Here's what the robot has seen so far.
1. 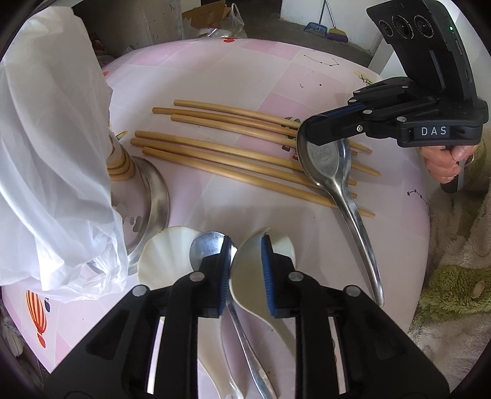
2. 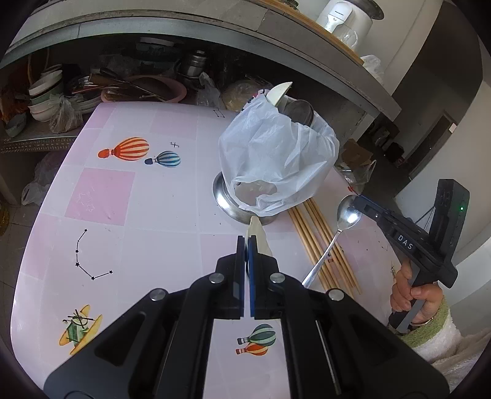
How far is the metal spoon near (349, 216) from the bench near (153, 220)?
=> 274 millimeters.
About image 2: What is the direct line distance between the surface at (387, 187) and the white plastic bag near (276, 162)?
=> 2891 millimeters.
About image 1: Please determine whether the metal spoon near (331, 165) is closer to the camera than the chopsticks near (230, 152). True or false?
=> True.
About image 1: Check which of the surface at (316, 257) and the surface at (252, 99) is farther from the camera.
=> The surface at (252, 99).
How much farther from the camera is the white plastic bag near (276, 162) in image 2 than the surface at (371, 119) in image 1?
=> 82 millimeters.
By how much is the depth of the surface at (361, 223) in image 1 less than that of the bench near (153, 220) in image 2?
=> 82 millimeters.
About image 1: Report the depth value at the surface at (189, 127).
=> 184 millimeters.
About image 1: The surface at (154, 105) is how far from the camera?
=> 196 millimeters.
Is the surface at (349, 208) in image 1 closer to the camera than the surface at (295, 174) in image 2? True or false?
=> True.
